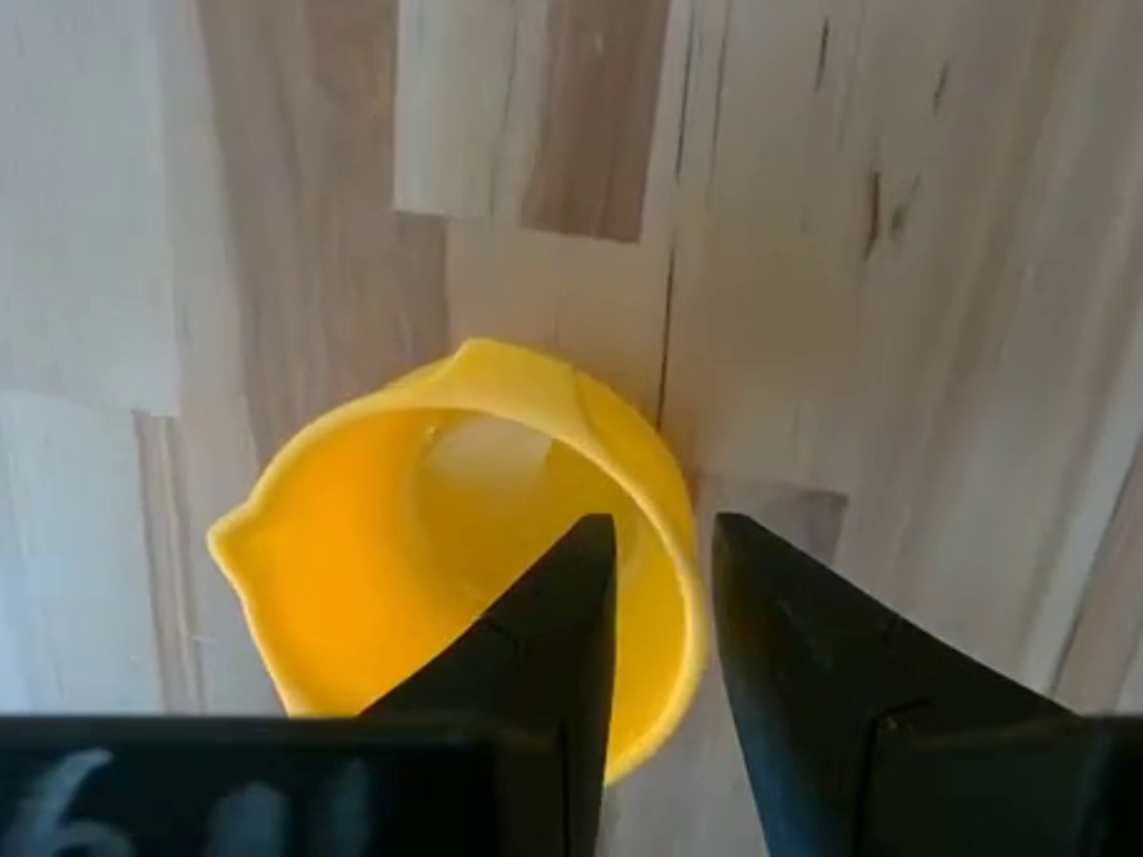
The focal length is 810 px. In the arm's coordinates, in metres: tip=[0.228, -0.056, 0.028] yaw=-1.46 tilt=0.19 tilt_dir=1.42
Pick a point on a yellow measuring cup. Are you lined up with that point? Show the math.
Yellow measuring cup: pixel (419, 557)
Going straight down, the gripper lands at: (693, 455)
Offset right in the image ~ -0.053 m
Offset up in the image ~ -0.024 m
Image right, in the arm's axes = (cos(yaw), sin(yaw)) = (cos(-1.46), sin(-1.46)) = (0.111, -0.994)
Image up, in the arm's axes = (-sin(yaw), cos(yaw)) = (0.994, 0.111)
Move = offset right * image right + offset up * image up = -0.053 * (0.111, -0.994) + (-0.024) * (0.994, 0.111) = (-0.030, 0.050) m
Target = tip + move = (0.228, -0.056) + (-0.030, 0.050) = (0.198, -0.006) m
Length of the move = sqrt((-0.030)**2 + 0.050**2) = 0.058 m
Lined up (within 0.02 m)? 0.058 >= 0.02, so no
